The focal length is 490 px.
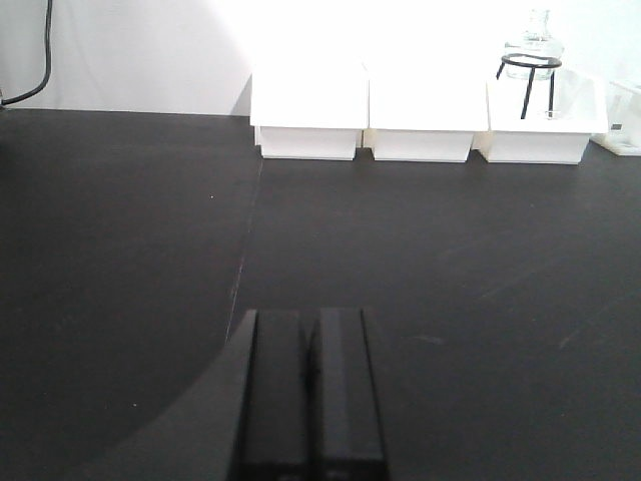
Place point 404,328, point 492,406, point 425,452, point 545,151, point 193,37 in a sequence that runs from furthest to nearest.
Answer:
point 193,37 > point 545,151 > point 404,328 > point 492,406 > point 425,452

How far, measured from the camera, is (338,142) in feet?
2.170

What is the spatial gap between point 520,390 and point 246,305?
20.0cm

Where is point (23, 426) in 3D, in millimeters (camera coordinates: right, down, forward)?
(-160, 119, 283)

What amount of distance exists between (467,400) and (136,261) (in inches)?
11.42

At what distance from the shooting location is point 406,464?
0.066 metres

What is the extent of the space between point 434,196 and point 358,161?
0.134m

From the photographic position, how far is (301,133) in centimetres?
65.3

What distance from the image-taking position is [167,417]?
3.01 inches

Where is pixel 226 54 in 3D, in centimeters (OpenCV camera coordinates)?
(-12.7, -26.3, 80.0)

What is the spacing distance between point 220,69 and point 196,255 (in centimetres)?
45.8

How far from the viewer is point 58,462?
0.263 meters

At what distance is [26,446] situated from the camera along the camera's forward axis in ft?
0.890

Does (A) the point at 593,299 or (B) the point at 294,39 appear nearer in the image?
(A) the point at 593,299

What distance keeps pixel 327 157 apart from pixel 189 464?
622mm

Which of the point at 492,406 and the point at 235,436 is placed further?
the point at 492,406

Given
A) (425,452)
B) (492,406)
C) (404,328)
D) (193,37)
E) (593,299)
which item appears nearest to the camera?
(425,452)

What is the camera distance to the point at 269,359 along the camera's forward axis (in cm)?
9.6

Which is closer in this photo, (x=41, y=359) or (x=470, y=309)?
(x=41, y=359)

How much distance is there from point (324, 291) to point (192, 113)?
541 mm

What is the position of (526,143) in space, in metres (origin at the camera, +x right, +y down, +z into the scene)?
(0.295, -0.098, 0.662)

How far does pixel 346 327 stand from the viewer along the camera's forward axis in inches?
4.01

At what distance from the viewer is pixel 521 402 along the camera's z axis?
308 mm
